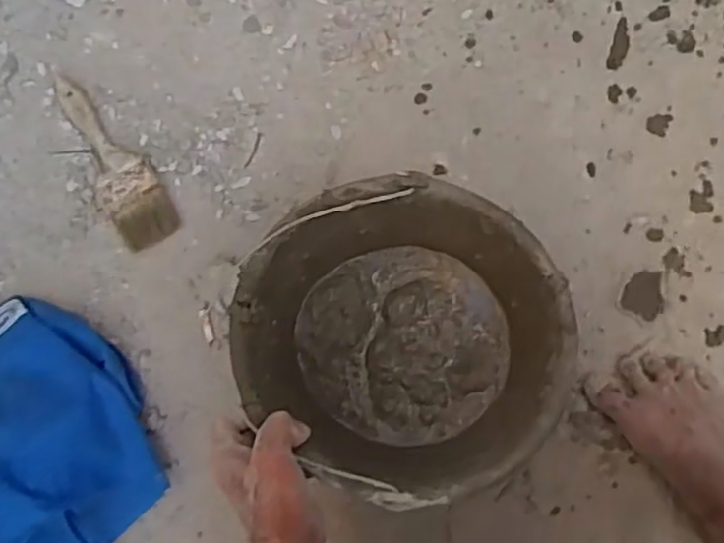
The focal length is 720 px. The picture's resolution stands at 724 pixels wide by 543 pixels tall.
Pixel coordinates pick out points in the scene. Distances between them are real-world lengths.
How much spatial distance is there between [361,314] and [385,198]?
129mm

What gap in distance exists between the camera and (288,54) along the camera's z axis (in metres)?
0.774

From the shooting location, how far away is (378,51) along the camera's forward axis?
0.757 m

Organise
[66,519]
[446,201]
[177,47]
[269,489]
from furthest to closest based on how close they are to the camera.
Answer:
[177,47] > [66,519] > [446,201] > [269,489]

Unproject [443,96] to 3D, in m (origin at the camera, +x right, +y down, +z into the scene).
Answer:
(0.085, -0.180, 0.748)

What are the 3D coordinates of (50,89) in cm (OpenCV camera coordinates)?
(-33.3, -19.5, 79.9)

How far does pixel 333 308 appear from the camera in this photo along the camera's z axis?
653 mm

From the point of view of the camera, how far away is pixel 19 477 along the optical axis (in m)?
0.683

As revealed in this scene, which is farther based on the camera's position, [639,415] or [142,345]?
[142,345]

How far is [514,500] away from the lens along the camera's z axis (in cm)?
69.3

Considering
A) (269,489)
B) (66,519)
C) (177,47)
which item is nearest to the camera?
(269,489)

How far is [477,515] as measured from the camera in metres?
0.700

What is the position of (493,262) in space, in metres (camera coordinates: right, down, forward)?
(0.114, -0.008, 0.620)

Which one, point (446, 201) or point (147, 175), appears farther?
point (147, 175)

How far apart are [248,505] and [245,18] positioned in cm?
51.4

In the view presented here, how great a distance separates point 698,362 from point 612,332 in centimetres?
8.6

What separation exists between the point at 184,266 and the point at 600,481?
466 mm

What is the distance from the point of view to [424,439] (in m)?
0.638

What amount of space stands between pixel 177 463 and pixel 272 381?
0.712 ft

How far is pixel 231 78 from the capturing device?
77.3cm

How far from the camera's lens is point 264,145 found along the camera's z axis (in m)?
0.763

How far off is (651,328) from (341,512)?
351mm

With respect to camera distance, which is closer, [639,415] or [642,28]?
[639,415]
